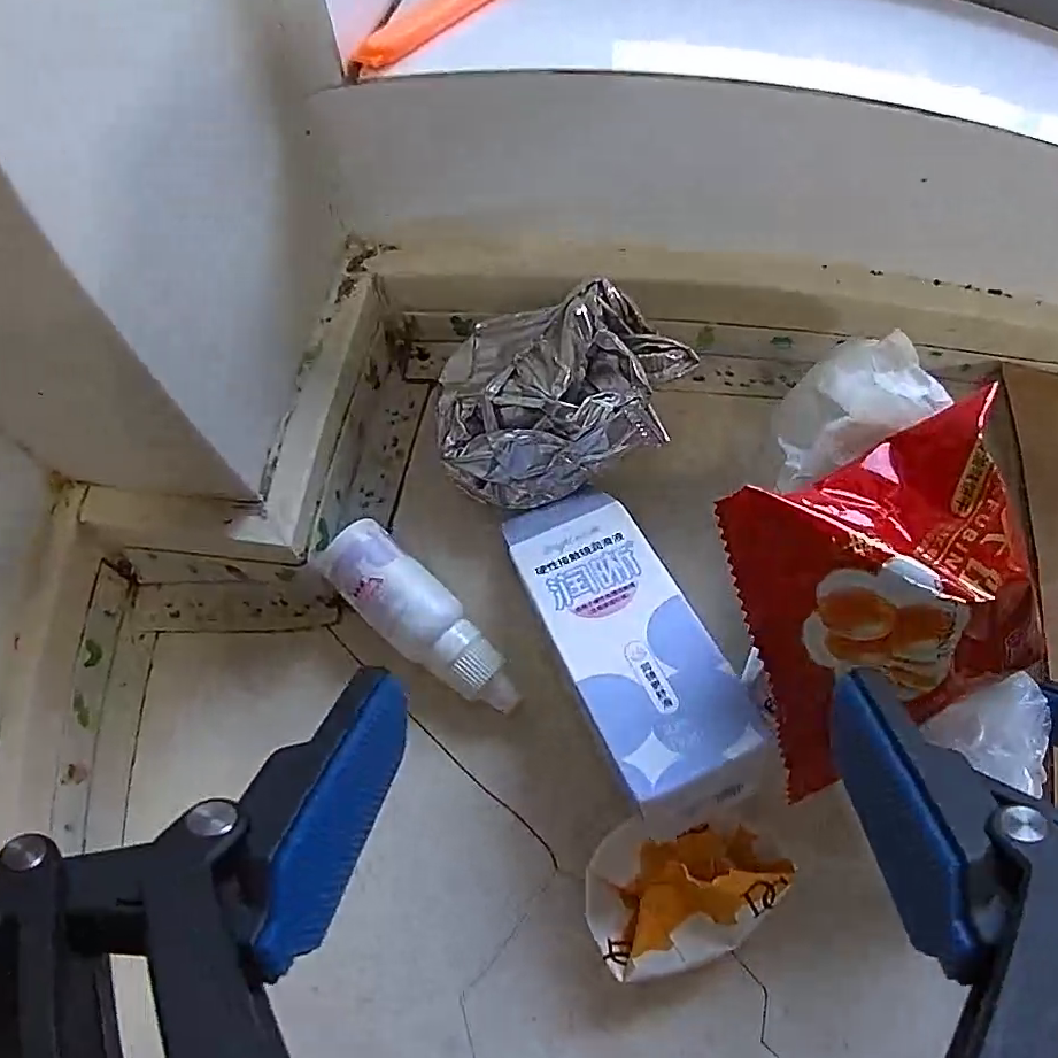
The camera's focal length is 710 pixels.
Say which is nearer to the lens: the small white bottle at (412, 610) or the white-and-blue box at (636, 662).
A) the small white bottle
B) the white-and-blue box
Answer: B)
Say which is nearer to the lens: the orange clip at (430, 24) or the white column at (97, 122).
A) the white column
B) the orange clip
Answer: A)
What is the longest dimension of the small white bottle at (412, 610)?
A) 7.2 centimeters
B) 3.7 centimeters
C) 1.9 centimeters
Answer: A)
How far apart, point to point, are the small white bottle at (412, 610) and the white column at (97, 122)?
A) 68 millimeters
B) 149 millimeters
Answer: B)
